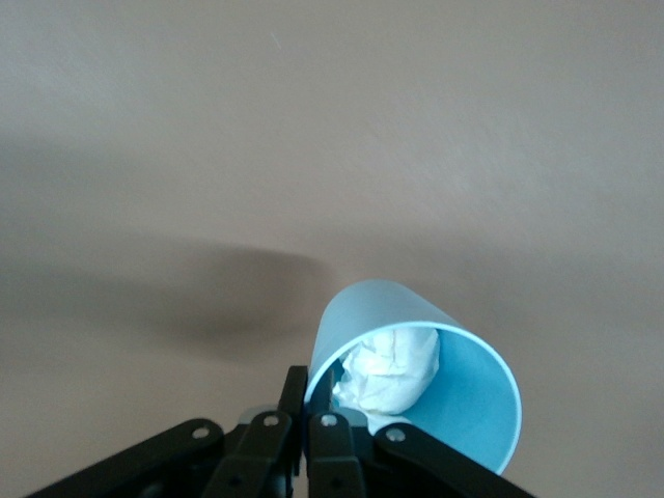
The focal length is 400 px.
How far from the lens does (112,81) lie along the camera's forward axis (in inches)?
9.08

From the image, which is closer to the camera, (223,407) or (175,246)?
(175,246)

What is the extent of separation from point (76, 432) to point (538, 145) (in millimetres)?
378

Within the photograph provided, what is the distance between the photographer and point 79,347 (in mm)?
259

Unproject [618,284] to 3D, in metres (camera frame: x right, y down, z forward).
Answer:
(0.229, 0.025, 0.322)

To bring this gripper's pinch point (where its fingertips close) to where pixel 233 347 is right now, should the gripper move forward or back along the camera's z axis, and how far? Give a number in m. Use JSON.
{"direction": "forward", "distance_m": 0.113}

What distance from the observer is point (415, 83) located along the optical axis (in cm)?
26.1

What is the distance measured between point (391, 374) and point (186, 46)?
0.706 feet

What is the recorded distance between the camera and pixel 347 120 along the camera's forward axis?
259mm

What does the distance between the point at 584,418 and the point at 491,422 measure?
0.867 feet

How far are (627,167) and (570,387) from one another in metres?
0.18

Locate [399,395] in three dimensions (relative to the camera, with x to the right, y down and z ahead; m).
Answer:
(0.029, 0.065, 0.182)

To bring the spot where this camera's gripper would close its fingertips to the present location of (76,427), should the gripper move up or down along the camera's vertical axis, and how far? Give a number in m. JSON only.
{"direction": "down", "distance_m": 0.056}

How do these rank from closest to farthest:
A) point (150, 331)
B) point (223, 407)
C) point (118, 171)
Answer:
point (118, 171), point (150, 331), point (223, 407)

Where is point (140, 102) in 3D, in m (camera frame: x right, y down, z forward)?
(-0.115, -0.089, 0.236)

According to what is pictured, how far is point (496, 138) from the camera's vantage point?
0.28 metres

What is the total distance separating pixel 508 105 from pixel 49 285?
32.3cm

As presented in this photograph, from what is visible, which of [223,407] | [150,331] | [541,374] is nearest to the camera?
[150,331]

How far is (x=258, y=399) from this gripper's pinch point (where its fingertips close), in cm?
14.0

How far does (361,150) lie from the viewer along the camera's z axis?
0.867ft

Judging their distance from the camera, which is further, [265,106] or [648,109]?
[648,109]

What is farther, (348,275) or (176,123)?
(348,275)

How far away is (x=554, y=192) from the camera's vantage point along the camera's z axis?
296 millimetres

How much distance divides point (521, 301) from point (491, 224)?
6.8cm

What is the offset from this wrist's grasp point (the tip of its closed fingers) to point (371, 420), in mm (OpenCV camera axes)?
(27, 12, 14)

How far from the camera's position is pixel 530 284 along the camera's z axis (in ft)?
1.01

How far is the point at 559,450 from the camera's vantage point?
1.140 feet
